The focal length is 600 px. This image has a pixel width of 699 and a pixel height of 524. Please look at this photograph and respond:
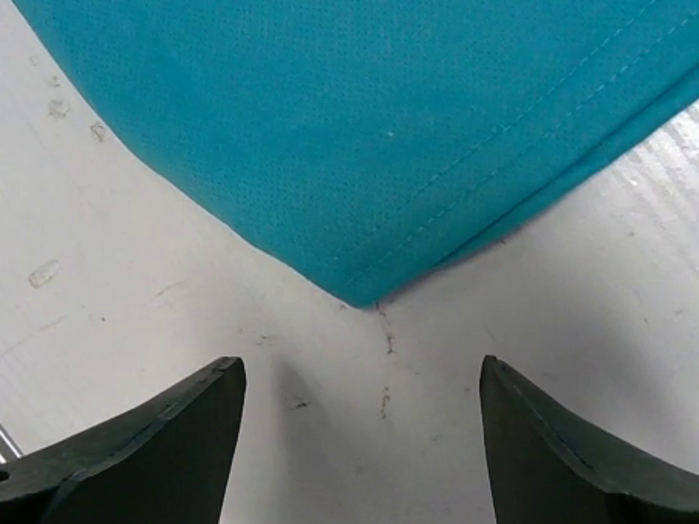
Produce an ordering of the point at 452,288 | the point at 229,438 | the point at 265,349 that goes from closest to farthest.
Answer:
the point at 229,438 → the point at 452,288 → the point at 265,349

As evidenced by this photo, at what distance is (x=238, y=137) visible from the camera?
16.7 cm

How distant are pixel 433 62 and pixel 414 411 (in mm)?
92

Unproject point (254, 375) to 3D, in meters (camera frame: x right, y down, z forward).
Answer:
(-0.029, 0.034, 0.182)

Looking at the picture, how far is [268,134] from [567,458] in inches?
4.54

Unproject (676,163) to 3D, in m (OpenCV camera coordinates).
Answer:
(0.076, -0.023, 0.136)

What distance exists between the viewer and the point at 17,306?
20.6 cm

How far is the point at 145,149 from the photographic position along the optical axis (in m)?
0.174

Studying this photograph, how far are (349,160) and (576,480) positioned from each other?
0.103 meters

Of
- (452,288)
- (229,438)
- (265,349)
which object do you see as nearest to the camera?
(229,438)

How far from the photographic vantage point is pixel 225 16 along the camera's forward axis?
0.164m

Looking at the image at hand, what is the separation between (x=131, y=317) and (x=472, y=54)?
127mm

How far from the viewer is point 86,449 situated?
8.8 cm

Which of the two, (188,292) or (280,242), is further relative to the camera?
(188,292)

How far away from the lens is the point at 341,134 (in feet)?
0.516

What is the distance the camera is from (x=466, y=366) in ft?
0.525

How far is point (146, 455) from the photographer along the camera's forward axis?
0.091m

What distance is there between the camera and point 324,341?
0.565ft

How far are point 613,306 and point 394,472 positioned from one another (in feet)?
0.256

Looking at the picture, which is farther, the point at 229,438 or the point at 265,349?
the point at 265,349

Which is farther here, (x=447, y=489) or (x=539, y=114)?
(x=447, y=489)

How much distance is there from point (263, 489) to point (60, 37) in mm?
145

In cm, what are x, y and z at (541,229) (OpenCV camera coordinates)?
(4.8, -0.8, 14.8)
